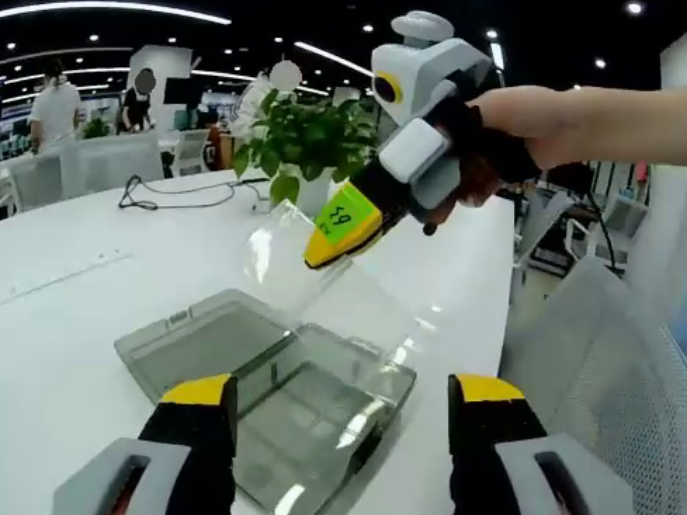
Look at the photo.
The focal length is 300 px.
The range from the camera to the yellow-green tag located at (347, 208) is 5.9in.
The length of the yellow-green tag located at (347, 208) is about 1.1in.
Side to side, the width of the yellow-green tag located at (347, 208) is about 0.8in.
